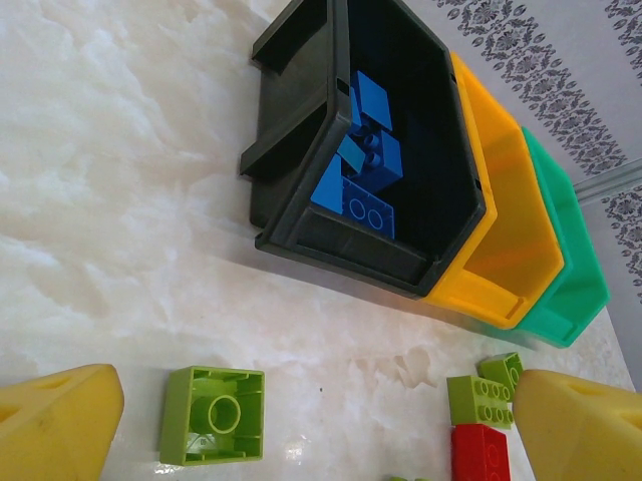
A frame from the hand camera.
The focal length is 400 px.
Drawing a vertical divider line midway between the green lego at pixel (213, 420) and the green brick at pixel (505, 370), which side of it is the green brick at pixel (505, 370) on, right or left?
right
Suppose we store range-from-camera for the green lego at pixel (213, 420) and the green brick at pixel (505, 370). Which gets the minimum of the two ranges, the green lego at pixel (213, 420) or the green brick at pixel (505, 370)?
the green lego
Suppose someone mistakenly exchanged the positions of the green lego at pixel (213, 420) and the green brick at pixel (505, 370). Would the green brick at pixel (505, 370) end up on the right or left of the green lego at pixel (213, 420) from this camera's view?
left
